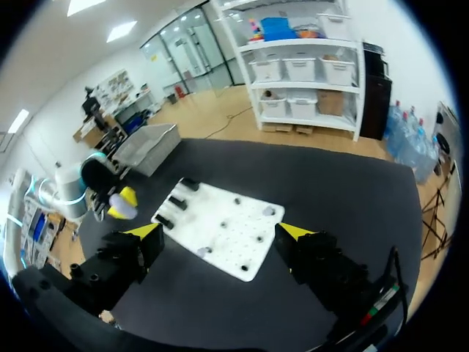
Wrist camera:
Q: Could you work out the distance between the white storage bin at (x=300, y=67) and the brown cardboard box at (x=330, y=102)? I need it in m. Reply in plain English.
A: Roughly 0.504 m in a straight line.
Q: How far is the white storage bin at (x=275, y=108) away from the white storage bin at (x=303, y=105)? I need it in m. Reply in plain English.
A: I get 0.315 m.
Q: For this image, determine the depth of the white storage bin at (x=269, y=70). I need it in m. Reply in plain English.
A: Somewhere near 1.190 m.
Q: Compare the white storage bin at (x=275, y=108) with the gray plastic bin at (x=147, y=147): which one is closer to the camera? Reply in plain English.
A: The gray plastic bin, by the look of it.
